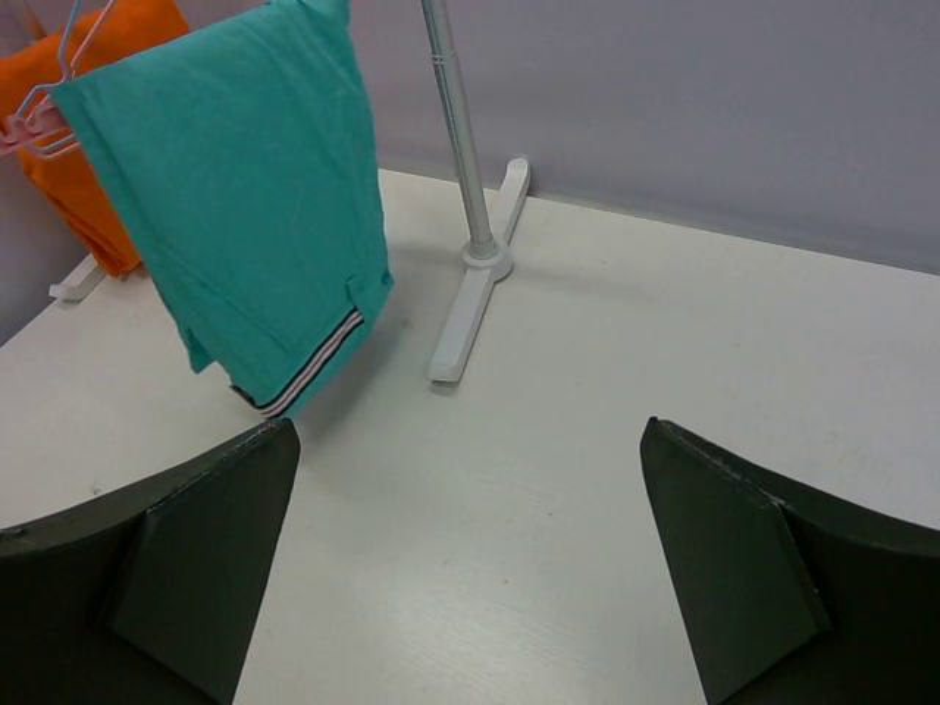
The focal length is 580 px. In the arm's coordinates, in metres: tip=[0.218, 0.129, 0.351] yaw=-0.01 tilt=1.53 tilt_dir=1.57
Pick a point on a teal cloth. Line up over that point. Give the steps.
Teal cloth: pixel (226, 138)
Spot straight below the gripper: (526, 678)
Offset right in the picture ≈ -0.187 m
Offset up in the picture ≈ 0.302 m
Picture right, in the arm's axes = (cos(yaw), sin(yaw)) = (cos(-0.01), sin(-0.01)) = (1.000, -0.010)
Picture up, in the arm's axes = (-sin(yaw), cos(yaw)) = (0.010, 1.000)
Move = offset right × picture right + offset up × picture up = -0.187 × (1.000, -0.010) + 0.302 × (0.010, 1.000) = (-0.184, 0.304) m
Goal = tip + move = (0.218, 0.129) + (-0.184, 0.304) = (0.034, 0.433) m
Length of the move = √((-0.184)² + 0.304²) = 0.355 m
Lined up before the move (within 0.02 m)? 0.355 ≥ 0.02, so no
